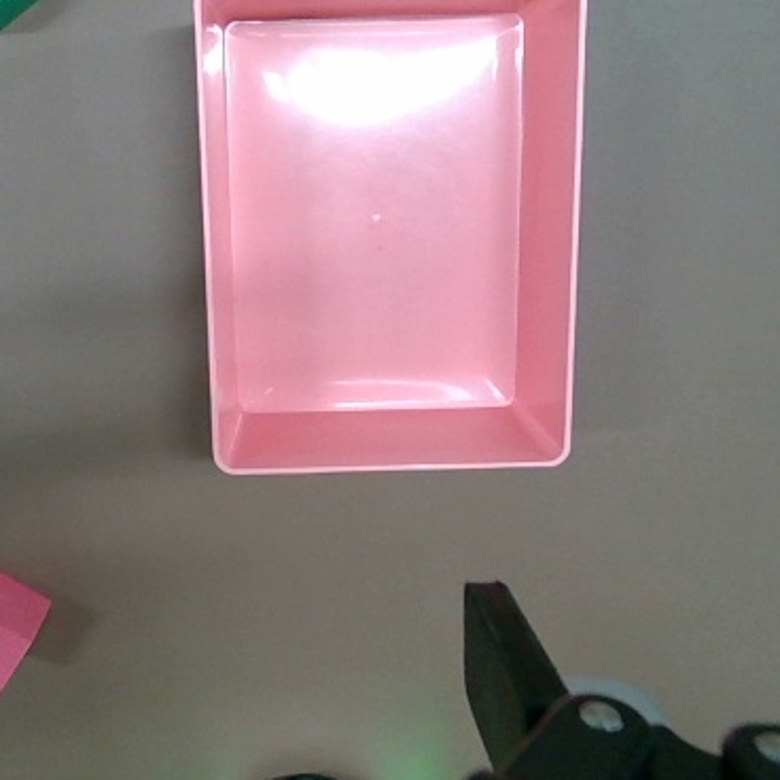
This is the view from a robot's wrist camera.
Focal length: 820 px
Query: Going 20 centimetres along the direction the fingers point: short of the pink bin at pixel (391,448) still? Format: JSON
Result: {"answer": true}
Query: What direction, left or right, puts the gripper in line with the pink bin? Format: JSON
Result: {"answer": "right"}
